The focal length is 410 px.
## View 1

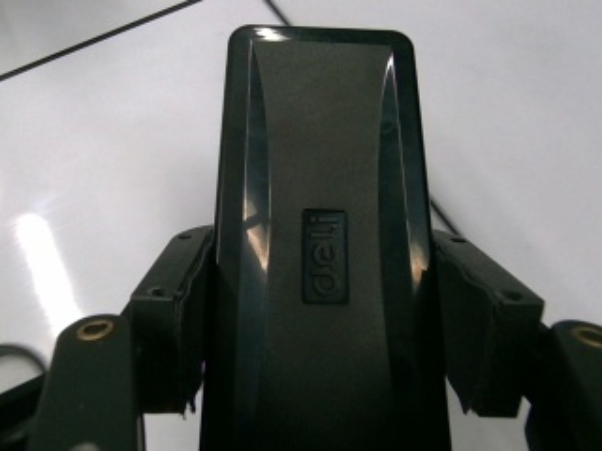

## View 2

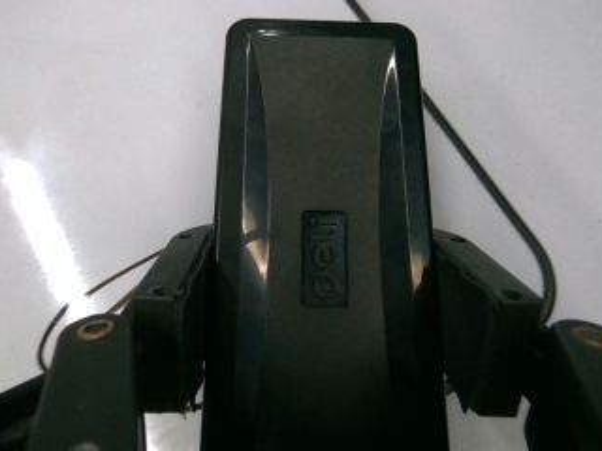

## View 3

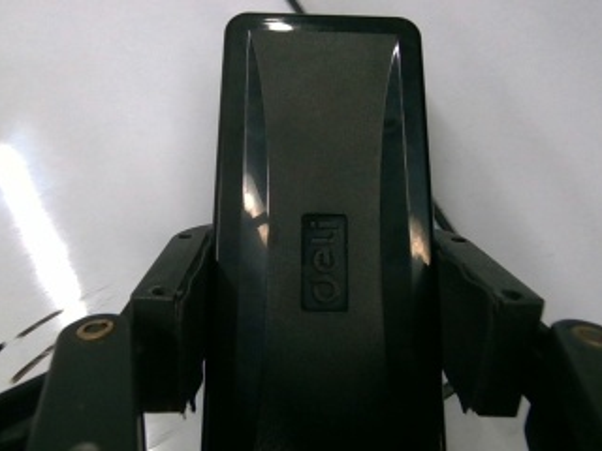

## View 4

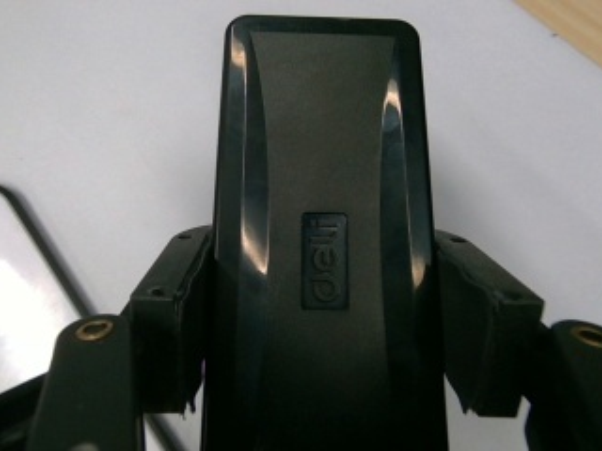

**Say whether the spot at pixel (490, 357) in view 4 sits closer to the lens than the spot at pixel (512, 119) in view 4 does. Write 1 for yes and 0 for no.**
1

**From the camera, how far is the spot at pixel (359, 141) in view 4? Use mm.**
Around 83 mm.

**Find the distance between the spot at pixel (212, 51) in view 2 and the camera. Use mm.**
Around 135 mm.

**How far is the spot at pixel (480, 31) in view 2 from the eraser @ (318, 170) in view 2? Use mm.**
Around 106 mm.

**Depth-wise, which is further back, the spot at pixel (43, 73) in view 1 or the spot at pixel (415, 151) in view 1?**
The spot at pixel (43, 73) in view 1.

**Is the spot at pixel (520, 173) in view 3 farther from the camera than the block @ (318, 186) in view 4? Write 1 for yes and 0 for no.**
1

